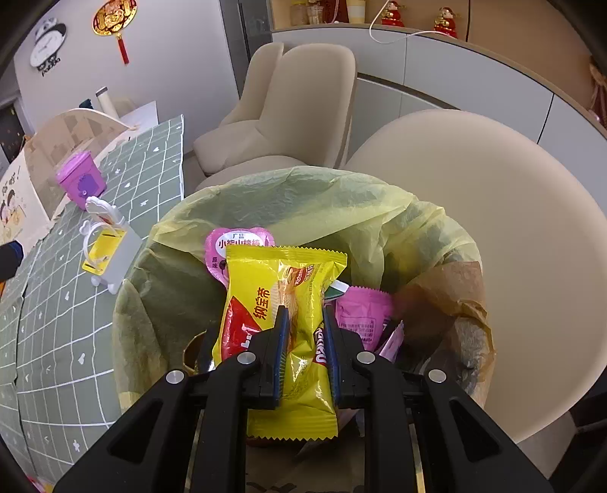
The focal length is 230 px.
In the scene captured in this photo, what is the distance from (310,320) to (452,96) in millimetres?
643

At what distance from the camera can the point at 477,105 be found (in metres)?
0.357

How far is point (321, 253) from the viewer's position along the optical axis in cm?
14.0

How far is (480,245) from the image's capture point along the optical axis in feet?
0.475

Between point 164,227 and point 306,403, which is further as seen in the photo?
point 164,227

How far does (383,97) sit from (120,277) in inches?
31.68

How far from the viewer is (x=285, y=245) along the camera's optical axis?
6.37 inches

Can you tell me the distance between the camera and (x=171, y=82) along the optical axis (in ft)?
4.162

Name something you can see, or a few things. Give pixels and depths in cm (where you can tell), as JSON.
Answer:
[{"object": "yellow bag", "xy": [303, 197], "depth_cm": 16.9}, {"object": "yellow snack wrapper", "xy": [279, 300]}]

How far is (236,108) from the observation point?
1127 millimetres

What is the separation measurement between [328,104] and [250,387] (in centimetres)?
68.5

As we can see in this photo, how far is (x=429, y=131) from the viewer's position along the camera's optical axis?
148 millimetres

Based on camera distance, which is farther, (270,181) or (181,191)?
(181,191)

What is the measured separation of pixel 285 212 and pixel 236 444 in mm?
149

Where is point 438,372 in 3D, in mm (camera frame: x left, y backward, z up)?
(-48, -66, -42)

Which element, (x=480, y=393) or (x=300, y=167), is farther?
(x=300, y=167)

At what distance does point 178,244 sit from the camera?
0.147 m

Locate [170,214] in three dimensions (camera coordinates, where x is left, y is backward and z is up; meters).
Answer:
(0.100, -0.153, 0.030)
